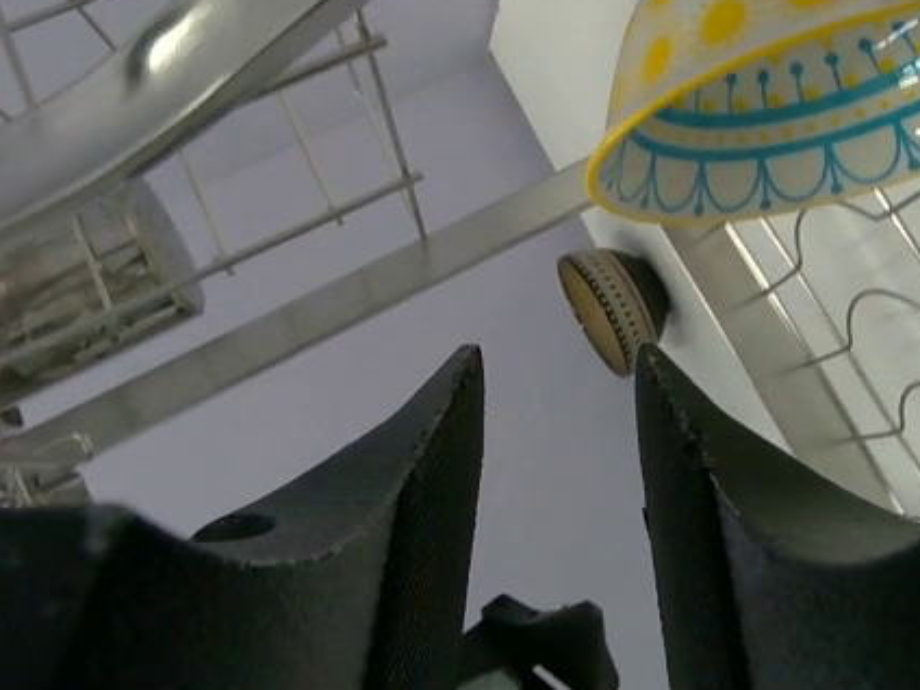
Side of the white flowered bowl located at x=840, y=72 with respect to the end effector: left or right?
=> Right, no doubt.
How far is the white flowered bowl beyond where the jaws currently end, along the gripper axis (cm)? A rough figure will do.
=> It's 11 cm.
